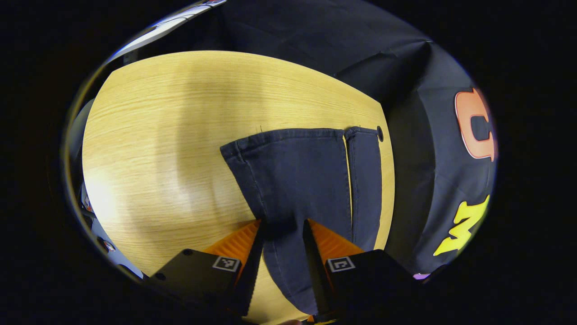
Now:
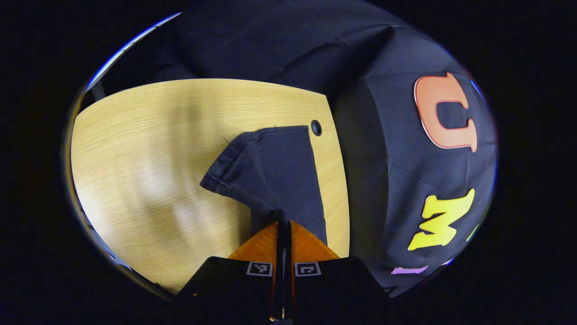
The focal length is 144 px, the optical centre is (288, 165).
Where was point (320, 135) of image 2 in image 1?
[383, 141]
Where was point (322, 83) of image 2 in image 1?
[377, 92]
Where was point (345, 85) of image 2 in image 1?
[398, 95]
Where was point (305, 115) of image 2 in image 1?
[372, 120]
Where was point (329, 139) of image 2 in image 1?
[388, 145]
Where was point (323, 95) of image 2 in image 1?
[379, 104]
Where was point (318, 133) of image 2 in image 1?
[381, 139]
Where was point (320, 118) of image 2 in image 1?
[381, 124]
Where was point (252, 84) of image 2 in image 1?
[337, 83]
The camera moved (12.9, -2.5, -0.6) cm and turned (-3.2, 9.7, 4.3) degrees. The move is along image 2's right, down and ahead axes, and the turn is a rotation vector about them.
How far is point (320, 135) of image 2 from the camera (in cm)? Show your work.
In image 1: (383, 141)
Lens distortion: too large to triangulate
Depth by eye ≈ 44.7 cm
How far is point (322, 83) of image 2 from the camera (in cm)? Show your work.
In image 1: (377, 92)
Lens distortion: too large to triangulate
Depth by eye ≈ 49.8 cm
